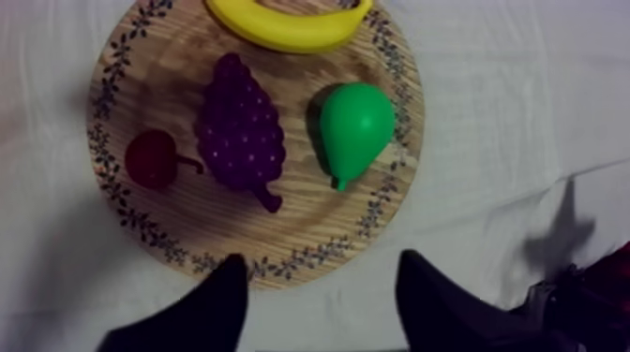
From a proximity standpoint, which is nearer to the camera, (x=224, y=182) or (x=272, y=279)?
(x=224, y=182)

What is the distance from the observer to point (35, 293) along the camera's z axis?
30.2 centimetres

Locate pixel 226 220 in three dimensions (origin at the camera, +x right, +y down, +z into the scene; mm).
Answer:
(-83, 39, 335)

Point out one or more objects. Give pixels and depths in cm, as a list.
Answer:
- yellow banana [290, 24]: 28.7 cm
- round wooden board [290, 215]: 34.7 cm
- green pear [356, 122]: 28.7 cm
- small red fruit [150, 159]: 27.2 cm

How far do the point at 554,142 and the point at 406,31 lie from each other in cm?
26.1

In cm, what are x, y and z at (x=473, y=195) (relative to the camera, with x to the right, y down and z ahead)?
(18.4, 1.8, 39.2)

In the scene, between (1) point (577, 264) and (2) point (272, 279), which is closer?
(2) point (272, 279)

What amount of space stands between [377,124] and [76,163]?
0.28 meters

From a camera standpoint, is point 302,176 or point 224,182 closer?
point 224,182

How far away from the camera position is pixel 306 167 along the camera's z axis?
13.57 inches

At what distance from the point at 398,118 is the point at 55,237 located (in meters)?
0.37

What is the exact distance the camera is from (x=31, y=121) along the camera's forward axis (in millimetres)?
280

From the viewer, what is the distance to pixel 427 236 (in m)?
0.39

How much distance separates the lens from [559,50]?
0.40 metres

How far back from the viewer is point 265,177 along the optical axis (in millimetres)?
292

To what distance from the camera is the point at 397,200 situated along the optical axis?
1.174 feet

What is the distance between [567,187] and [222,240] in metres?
0.47

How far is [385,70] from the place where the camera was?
1.111 feet
